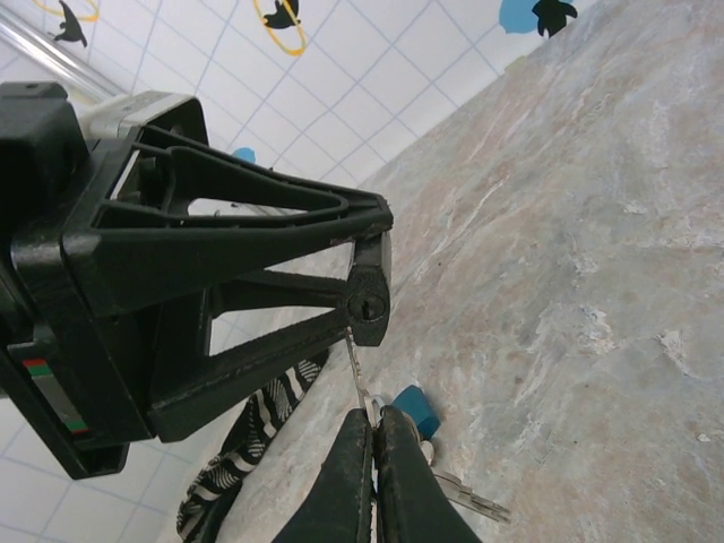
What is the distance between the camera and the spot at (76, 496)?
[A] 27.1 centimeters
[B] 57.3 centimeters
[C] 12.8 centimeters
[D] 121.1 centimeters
B
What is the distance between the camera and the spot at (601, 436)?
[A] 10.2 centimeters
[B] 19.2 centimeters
B
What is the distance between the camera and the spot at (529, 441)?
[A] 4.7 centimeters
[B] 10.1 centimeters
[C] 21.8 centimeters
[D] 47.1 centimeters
C
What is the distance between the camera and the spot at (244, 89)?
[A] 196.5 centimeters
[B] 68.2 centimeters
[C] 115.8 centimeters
B
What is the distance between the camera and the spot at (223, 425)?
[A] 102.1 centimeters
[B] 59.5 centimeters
B
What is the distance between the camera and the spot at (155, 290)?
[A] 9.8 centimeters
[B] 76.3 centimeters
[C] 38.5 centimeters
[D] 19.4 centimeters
A
